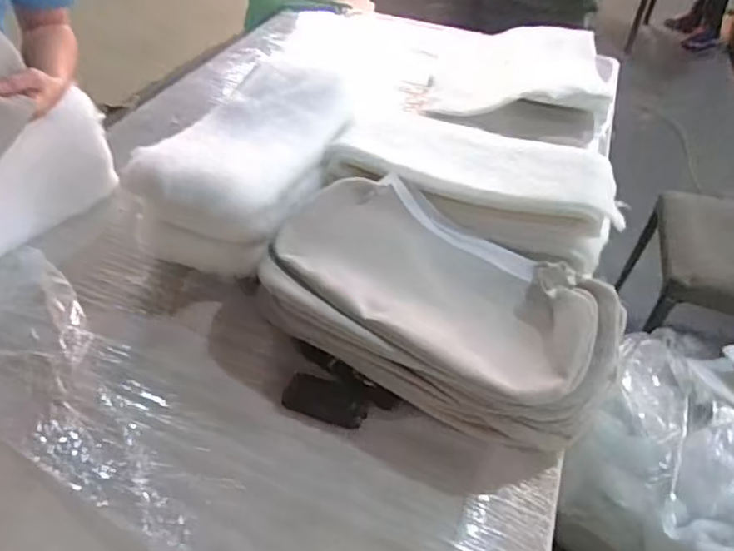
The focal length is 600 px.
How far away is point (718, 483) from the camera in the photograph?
3.729 ft

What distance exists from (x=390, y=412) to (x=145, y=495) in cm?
30.1

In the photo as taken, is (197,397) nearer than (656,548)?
Yes

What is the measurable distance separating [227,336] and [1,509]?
343mm

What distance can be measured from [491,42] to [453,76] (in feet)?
0.744

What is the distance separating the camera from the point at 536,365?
0.717m

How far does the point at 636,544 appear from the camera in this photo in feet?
3.836

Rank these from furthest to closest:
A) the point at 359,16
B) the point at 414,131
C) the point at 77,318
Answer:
the point at 359,16, the point at 414,131, the point at 77,318

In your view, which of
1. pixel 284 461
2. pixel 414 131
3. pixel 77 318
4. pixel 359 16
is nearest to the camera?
pixel 284 461

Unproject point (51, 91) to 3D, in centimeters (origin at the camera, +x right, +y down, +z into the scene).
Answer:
(-46.2, -26.9, 87.6)

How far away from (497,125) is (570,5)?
1139 millimetres

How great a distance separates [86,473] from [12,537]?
0.089 meters

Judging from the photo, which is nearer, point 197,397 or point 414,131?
point 197,397

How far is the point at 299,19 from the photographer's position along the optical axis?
5.642 ft

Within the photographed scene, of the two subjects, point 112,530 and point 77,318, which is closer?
point 112,530

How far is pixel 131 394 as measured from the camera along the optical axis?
76.5cm

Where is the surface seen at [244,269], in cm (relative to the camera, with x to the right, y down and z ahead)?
(-18.3, -0.9, 89.1)

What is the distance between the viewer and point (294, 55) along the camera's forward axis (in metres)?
1.548

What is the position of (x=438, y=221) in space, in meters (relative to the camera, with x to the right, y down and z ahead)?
(0.115, -0.086, 0.958)

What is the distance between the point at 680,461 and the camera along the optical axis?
1.185 meters

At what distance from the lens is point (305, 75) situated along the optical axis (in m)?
1.068

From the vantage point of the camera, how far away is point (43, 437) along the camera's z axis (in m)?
0.705

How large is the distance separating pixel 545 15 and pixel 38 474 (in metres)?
2.131
